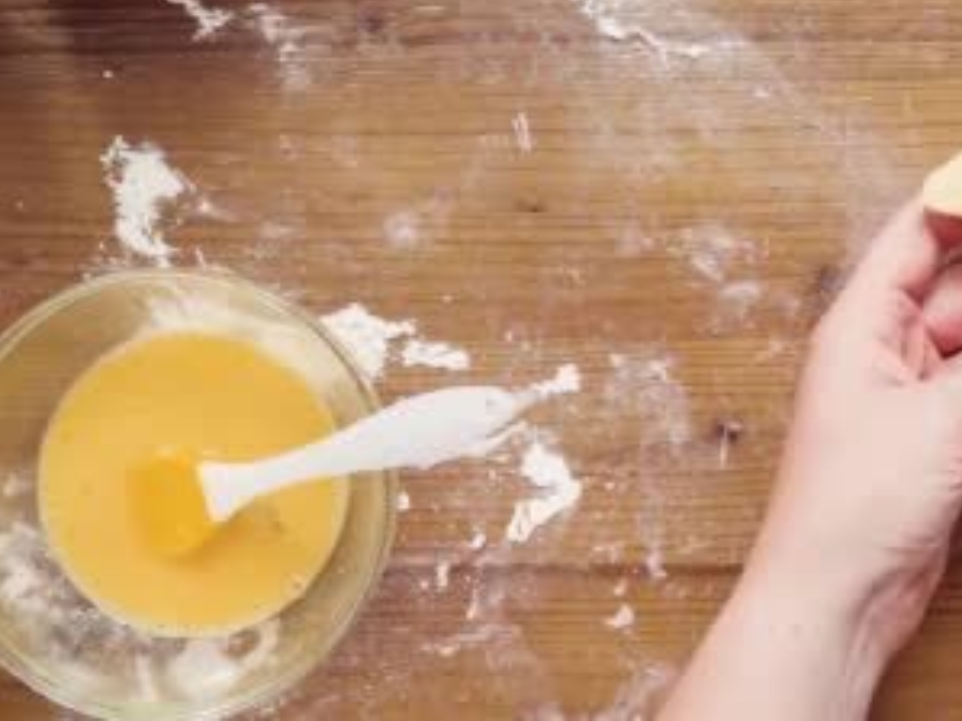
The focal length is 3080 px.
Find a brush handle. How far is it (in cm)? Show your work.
Location: (371, 445)
Opposite edges: (204, 494), (532, 397)
Size in the image = sqrt((532 - 204)^2 + (494 - 397)^2) = 342 px
True size ≈ 11.7 cm
Distance = focal length * true size / size in the image = 3080 * 11.7 / 342 = 105.4 cm
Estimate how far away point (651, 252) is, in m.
1.136
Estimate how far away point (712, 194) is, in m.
1.136
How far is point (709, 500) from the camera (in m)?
1.136
